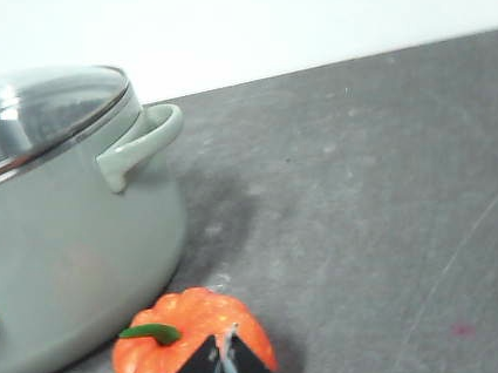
Q: Gripper-to-pumpkin at pixel 177,352 alignment offset, please.
A: left 2.1 cm, then down 6.5 cm
Q: How much more must the gripper move forward for its fingers to be level with the pumpkin at pixel 177,352?
A: roughly 10.0 cm
Q: Compute the distance along the gripper's forward axis from the finger tips to the pot at pixel 14,271.
A: roughly 14.7 cm
